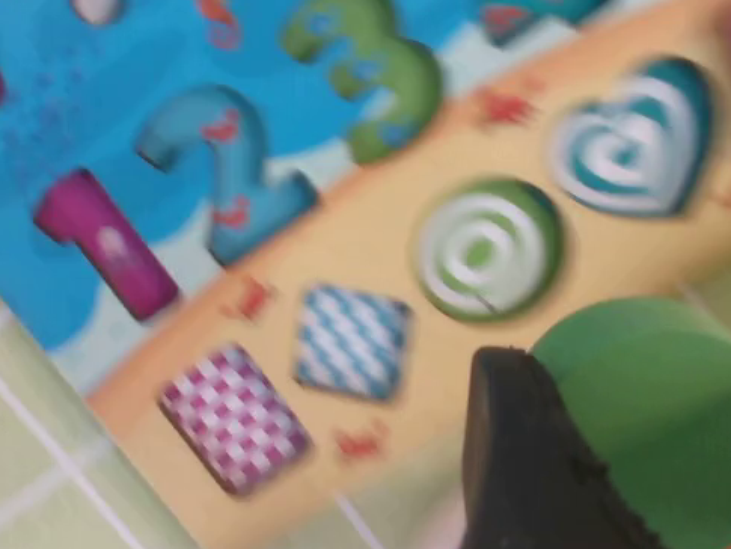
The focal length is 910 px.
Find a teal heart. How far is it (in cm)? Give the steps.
Pixel: (629, 156)
Endpoints: (553, 137), (712, 137)
Apparent size = 712 - 553 = 159 px
Real size ≈ 3.4 cm
Distance = focal length * real size / apparent size = 910 * 3.4 / 159 = 19.5 cm
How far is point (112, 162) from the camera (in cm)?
20.8
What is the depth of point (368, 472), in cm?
22.0
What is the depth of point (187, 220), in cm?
21.0
